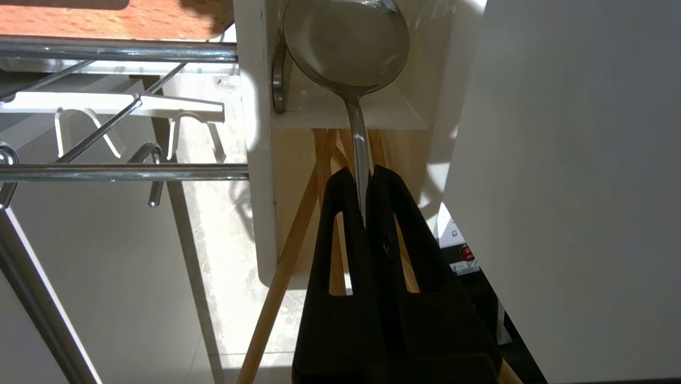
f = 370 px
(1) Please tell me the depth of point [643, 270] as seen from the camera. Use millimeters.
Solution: About 149 millimetres
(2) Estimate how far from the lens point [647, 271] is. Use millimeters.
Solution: About 147 millimetres
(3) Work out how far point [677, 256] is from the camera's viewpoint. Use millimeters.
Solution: About 134 millimetres
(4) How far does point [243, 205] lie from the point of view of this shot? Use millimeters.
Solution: About 836 millimetres
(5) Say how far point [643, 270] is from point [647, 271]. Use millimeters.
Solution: About 2 millimetres
